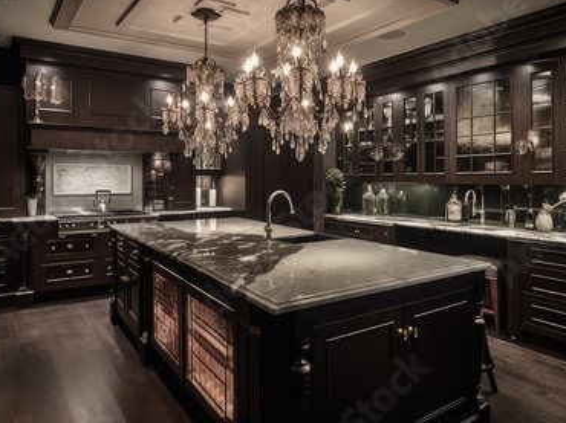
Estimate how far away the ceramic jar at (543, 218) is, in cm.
420.7
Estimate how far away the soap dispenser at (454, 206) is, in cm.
516.8
